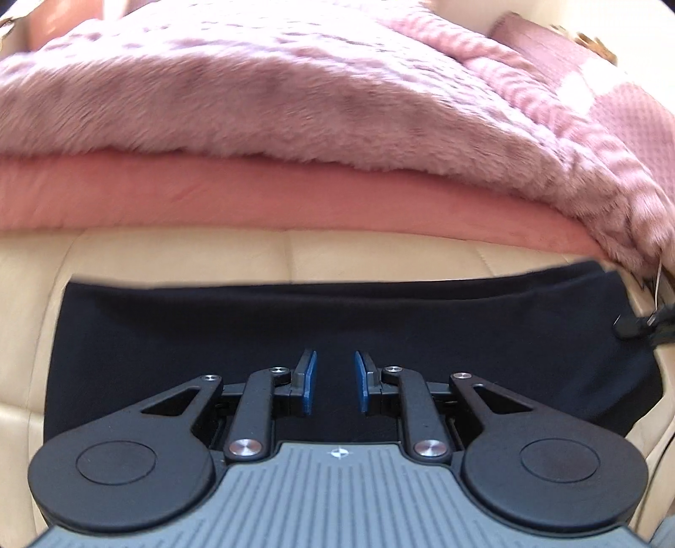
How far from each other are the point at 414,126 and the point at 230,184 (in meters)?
0.19

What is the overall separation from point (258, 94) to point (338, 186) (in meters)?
0.11

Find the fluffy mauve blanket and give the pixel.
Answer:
(295, 97)

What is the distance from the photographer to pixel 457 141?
0.30m

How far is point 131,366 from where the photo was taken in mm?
146

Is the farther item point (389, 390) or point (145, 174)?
point (145, 174)

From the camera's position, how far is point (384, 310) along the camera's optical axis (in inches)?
8.36

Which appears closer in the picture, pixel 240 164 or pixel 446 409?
pixel 446 409

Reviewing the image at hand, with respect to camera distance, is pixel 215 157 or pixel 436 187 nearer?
pixel 215 157

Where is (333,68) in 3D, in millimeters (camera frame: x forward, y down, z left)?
(246, -199, 4)

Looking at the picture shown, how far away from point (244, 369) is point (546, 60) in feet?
6.95

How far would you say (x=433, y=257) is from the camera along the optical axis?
0.27m

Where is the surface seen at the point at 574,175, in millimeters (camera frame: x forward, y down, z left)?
(371, -168, -377)

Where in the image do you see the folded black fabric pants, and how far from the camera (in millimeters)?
[337,320], 200 millimeters

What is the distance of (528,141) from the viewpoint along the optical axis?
336 millimetres

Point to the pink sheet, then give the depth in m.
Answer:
[253, 198], 0.259 m

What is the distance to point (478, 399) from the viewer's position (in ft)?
0.26

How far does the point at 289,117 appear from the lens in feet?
0.81

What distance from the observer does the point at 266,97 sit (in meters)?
0.23

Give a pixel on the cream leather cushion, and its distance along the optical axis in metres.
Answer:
(177, 257), 0.212 metres

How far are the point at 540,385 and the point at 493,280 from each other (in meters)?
0.10
